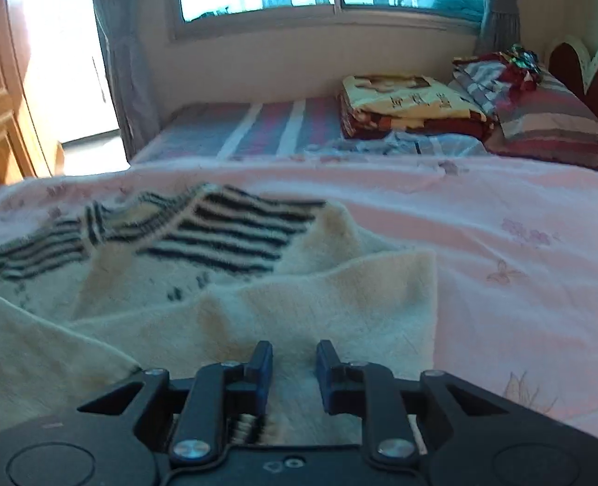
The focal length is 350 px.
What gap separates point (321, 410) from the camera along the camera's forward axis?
0.450ft

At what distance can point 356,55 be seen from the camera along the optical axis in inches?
58.48

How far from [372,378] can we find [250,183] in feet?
0.775

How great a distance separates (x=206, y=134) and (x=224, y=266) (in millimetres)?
1199

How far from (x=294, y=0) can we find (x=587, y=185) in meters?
1.717

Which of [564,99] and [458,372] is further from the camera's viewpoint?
[564,99]

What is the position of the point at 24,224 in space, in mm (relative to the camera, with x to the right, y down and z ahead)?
(-321, -30, 314)

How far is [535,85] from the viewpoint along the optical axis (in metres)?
0.897

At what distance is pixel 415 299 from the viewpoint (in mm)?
188

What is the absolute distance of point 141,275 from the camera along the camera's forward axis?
22.4 cm

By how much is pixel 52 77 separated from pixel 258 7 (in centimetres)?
165.3

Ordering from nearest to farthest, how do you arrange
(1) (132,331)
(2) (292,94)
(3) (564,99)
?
(1) (132,331) < (3) (564,99) < (2) (292,94)

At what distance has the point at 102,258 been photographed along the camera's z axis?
234mm

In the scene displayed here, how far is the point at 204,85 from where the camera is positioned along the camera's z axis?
1613 millimetres

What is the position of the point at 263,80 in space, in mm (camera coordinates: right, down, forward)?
(-173, -809, 1589)

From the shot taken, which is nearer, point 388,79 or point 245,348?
point 245,348

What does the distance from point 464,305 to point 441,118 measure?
3.307ft

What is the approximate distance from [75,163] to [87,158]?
4.50 inches

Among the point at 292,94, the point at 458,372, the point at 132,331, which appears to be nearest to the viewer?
the point at 458,372

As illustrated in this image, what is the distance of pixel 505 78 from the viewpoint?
0.987 metres

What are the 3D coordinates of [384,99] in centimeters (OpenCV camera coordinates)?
(28.8, -49.5, 109.4)

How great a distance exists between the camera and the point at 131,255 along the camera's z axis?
0.780 ft

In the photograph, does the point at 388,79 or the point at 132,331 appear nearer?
the point at 132,331
